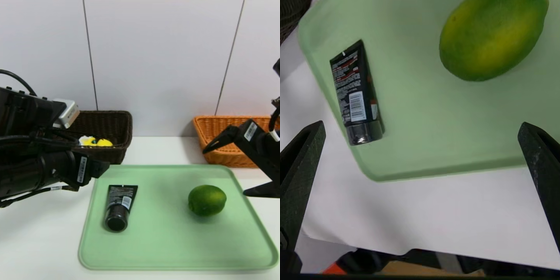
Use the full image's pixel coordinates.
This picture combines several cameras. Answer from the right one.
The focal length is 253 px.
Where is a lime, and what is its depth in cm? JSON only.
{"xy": [491, 36], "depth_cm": 17.1}
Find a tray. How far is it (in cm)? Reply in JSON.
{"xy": [439, 163], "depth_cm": 32.6}
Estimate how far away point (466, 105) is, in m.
0.271
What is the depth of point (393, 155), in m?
0.374
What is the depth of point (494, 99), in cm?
25.0
